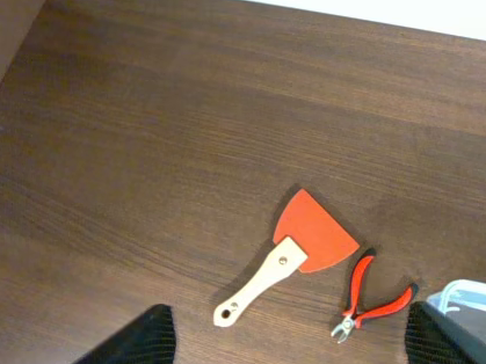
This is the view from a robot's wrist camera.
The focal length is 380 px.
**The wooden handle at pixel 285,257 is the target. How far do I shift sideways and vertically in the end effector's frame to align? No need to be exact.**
The gripper should go 1 centimeter to the left and 20 centimeters down.

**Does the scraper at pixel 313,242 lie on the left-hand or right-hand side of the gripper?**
Right.

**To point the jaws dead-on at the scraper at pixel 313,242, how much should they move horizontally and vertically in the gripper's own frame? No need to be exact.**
In gripper coordinates, pointing the fingers straight at the scraper at pixel 313,242 calls for a shift of 2 centimeters right and 18 centimeters down.

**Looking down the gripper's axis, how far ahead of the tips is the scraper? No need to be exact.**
~31 centimeters.

